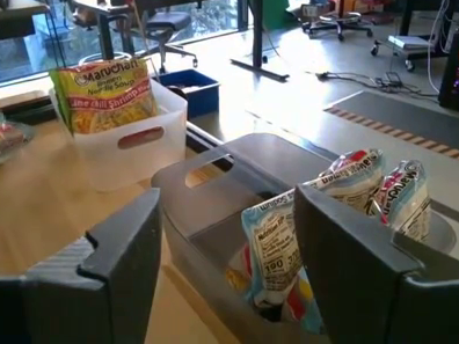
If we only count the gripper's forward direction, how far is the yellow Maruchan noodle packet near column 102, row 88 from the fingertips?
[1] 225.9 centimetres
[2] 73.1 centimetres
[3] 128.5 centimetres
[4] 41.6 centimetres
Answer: 4
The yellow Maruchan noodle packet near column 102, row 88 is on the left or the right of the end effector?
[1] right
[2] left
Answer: 2
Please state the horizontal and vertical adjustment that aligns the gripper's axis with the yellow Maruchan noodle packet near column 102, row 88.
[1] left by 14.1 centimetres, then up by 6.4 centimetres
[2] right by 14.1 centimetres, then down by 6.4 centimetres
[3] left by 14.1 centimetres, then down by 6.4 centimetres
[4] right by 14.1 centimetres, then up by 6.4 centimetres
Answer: 3
